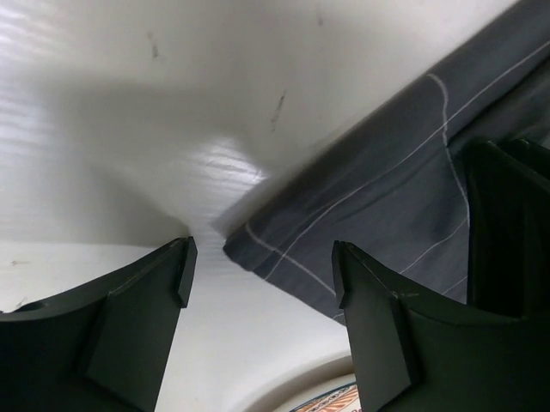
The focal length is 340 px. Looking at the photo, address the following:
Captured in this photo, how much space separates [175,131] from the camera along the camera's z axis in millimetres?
113

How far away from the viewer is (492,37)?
0.129 metres

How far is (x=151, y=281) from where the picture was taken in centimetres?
10.7

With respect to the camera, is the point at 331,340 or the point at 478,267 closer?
the point at 478,267

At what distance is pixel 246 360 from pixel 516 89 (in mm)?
229

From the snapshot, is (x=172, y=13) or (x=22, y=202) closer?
(x=172, y=13)

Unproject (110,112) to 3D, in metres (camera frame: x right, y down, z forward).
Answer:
(-0.050, -0.029, 0.102)

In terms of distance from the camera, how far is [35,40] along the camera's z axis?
85 millimetres

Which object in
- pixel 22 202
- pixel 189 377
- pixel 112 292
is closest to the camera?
pixel 112 292

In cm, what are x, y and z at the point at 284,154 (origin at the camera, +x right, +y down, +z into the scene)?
(0.4, -2.2, 13.5)

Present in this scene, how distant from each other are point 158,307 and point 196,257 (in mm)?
42

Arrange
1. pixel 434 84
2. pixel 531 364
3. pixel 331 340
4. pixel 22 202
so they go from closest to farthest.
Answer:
pixel 531 364 → pixel 22 202 → pixel 434 84 → pixel 331 340

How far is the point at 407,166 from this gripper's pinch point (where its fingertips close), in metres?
0.079

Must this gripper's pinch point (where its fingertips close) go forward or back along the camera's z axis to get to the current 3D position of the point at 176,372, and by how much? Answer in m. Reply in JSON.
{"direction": "forward", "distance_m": 0.072}

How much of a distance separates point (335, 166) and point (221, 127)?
0.171 feet

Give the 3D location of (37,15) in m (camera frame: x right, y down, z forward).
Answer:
(-0.058, -0.047, 0.082)

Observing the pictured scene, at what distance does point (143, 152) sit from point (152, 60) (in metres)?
0.031

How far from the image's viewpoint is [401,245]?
0.662 ft

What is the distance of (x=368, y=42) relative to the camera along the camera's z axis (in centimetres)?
11.6

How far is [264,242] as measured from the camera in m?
0.155

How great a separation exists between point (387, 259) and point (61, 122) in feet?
0.586

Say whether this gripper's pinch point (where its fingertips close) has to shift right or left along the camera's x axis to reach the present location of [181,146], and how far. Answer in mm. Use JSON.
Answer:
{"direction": "left", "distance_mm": 26}

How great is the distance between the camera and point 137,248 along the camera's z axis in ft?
0.461

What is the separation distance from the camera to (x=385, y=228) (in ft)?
0.608

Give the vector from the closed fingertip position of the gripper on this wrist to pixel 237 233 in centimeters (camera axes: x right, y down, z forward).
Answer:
(-1.0, -0.6, 0.0)

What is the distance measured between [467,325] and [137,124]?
0.103 metres

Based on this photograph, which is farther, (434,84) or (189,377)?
(189,377)
